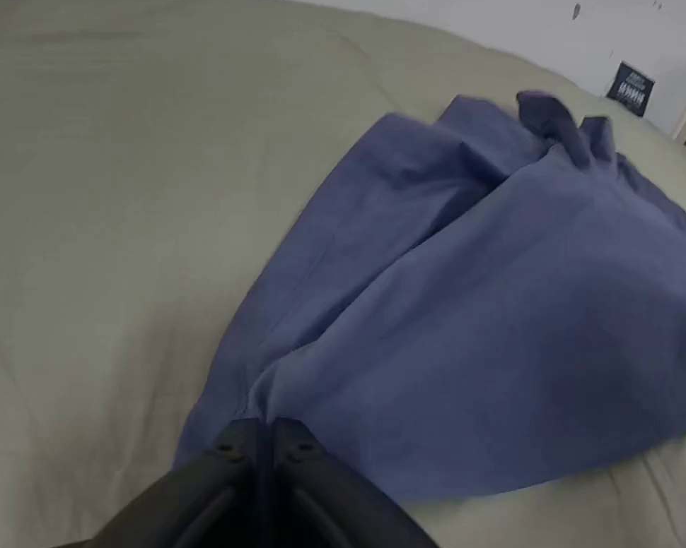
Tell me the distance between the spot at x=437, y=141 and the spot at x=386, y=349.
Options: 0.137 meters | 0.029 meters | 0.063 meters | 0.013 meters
0.137 meters
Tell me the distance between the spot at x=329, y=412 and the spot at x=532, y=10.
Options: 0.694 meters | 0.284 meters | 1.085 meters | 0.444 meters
1.085 meters
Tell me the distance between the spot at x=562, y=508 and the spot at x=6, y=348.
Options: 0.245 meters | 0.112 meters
0.245 meters
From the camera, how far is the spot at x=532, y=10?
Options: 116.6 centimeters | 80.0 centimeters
80.0 centimeters
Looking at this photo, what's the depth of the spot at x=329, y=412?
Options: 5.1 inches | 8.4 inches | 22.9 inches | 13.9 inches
5.1 inches
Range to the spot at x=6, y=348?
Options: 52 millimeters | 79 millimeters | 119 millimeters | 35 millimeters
119 millimeters
